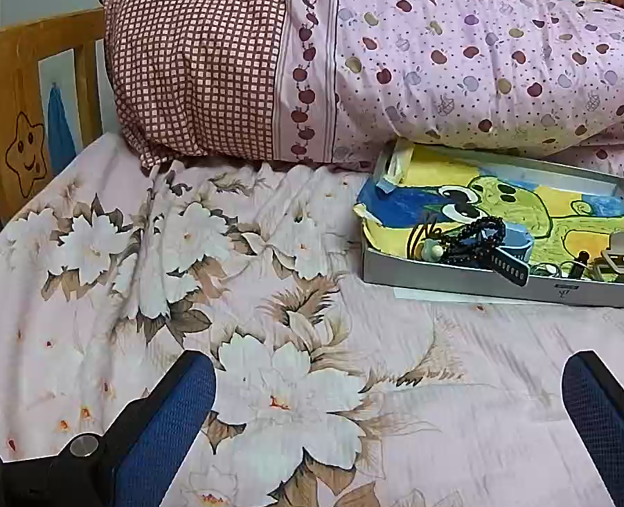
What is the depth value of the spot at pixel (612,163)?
Around 51.0 centimeters.
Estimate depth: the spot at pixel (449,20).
Around 46.0 centimeters.
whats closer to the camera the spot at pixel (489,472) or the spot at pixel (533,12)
The spot at pixel (489,472).
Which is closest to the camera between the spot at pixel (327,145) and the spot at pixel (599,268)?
The spot at pixel (599,268).
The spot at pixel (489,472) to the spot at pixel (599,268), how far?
Around 25.5 centimeters.
